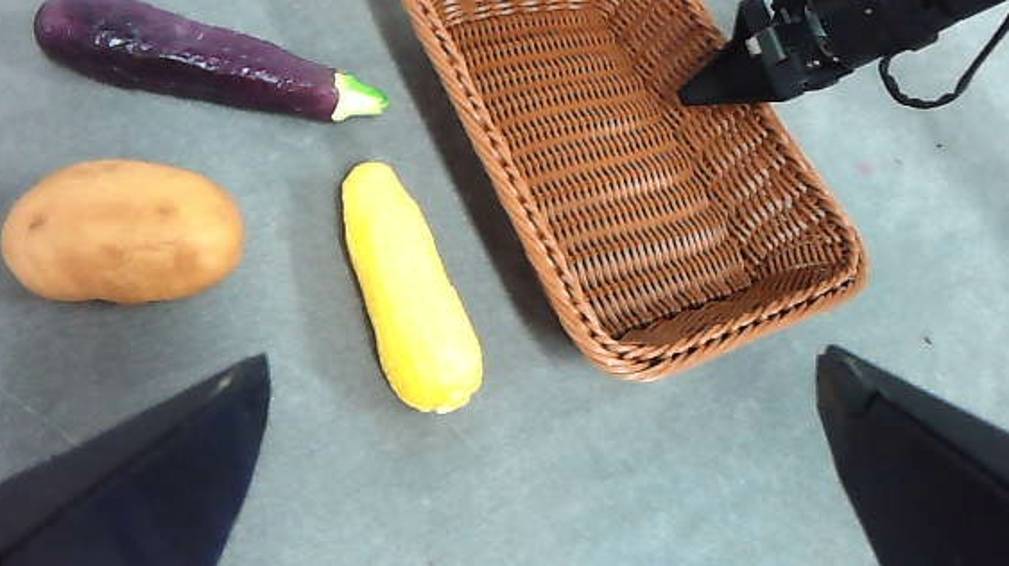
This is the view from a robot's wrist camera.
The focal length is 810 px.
Pushing the potato from its left side in the image, would it travel toward the edge or the middle of the photo?
A: the edge
B: the middle
B
If this photo were cropped to just its left half, would most of the wicker basket at (681, 230) survive the crop?
A: no
B: yes
A
If I pad the canvas so the potato ends up centred, which side needs the extra padding, left or right?
A: left
B: right
A
